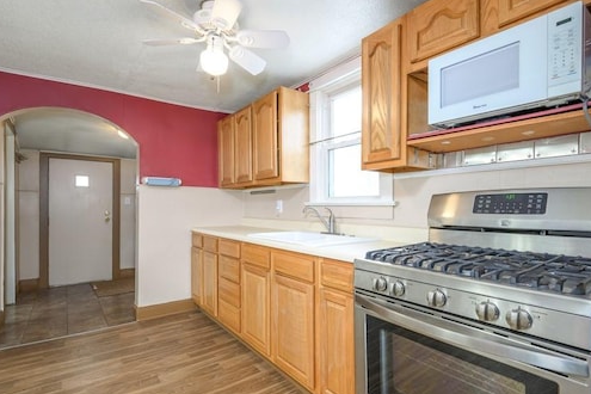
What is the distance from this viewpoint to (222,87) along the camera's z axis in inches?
119

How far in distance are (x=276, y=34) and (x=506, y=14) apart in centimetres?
104

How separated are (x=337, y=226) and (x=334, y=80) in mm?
1183

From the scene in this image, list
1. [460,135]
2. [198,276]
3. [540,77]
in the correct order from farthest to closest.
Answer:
[198,276] → [460,135] → [540,77]

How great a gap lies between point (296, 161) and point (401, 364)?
6.00 ft

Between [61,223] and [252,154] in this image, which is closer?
[252,154]

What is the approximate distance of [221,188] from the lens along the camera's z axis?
146 inches

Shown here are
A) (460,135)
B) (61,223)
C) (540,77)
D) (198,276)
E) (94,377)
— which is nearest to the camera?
(540,77)

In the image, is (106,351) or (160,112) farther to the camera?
(160,112)

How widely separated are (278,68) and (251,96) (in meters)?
0.72

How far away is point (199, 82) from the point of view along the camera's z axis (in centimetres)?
292

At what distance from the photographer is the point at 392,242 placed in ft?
6.46

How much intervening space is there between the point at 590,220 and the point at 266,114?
229 cm

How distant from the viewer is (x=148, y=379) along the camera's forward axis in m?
2.11

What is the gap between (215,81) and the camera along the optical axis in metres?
2.88

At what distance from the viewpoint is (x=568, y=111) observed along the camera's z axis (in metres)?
1.10

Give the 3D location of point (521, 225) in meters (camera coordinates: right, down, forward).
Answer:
(0.99, 0.12, 1.37)

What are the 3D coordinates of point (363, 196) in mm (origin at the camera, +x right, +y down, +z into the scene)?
(520, -6, 2399)

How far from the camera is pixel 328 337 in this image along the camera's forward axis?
165cm

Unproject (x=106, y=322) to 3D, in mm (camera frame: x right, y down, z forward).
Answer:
(-1830, 1220, 3089)

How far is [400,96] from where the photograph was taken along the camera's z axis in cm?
166

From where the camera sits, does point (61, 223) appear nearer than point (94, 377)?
No

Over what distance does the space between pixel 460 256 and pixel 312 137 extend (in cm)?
178
